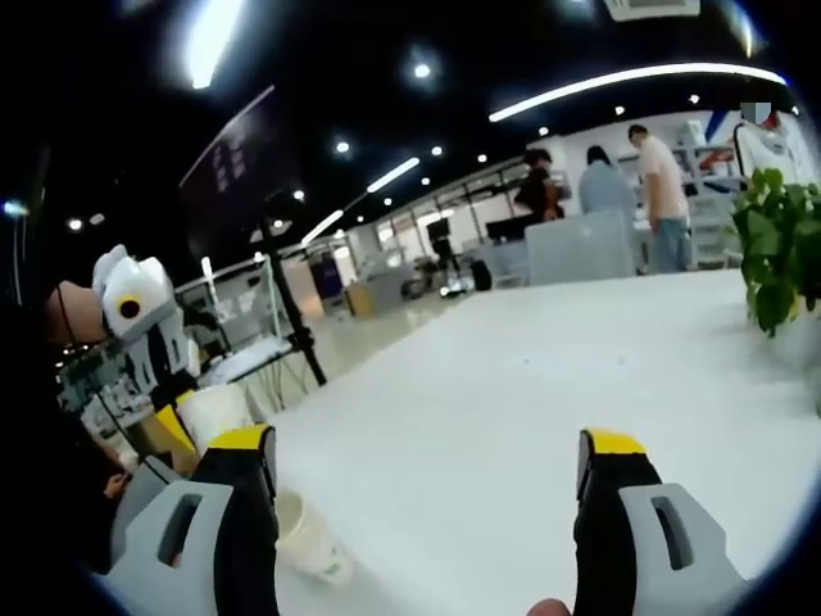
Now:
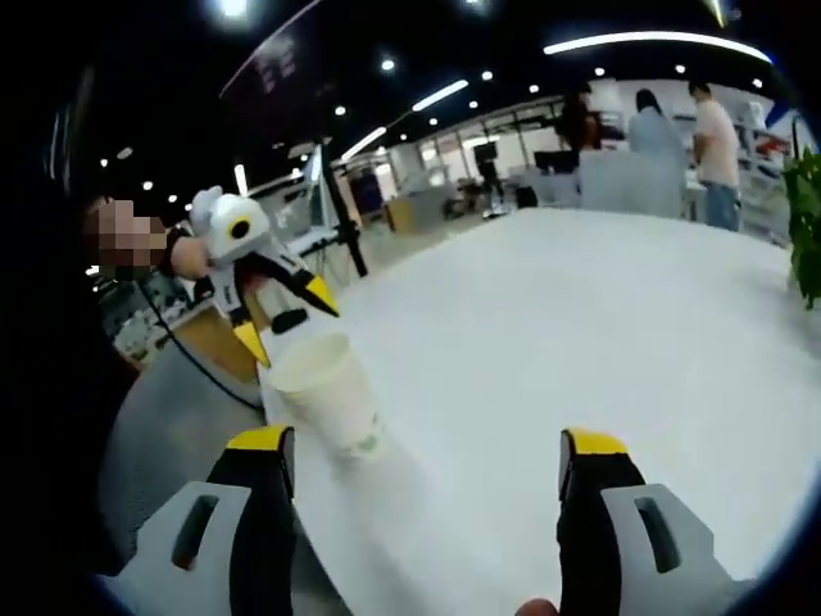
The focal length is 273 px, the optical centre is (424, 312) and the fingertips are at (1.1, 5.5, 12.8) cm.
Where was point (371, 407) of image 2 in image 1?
[330, 545]
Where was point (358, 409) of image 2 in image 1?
[320, 549]
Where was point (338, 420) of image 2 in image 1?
[303, 557]
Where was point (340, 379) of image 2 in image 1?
[298, 531]
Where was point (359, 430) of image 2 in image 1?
[324, 562]
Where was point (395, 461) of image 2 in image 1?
[364, 584]
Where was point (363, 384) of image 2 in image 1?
[322, 529]
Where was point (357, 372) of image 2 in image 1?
[315, 523]
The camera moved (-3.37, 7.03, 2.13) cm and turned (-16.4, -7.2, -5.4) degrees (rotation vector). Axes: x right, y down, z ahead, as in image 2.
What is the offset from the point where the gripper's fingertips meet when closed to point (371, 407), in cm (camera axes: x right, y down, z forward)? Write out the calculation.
In image 1: (330, 545)
Lens distortion: too large to triangulate
Estimated depth ≈ 20.8 cm
Right of the camera ≈ -4.3 cm
Down from the camera ≈ 7.7 cm
Offset = (right, down, depth) − fingertips = (-4.3, 7.7, 20.8) − (1.1, 5.5, 12.8) = (-5.4, 2.2, 8.0) cm
Would closing now pinch that exact spot? no
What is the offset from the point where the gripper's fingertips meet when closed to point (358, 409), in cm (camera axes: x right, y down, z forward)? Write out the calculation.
In image 1: (320, 549)
Lens distortion: too large to triangulate
Estimated depth ≈ 19.5 cm
Right of the camera ≈ -5.0 cm
Down from the camera ≈ 7.4 cm
Offset = (right, down, depth) − fingertips = (-5.0, 7.4, 19.5) − (1.1, 5.5, 12.8) = (-6.1, 1.9, 6.7) cm
Would closing now pinch that exact spot? no
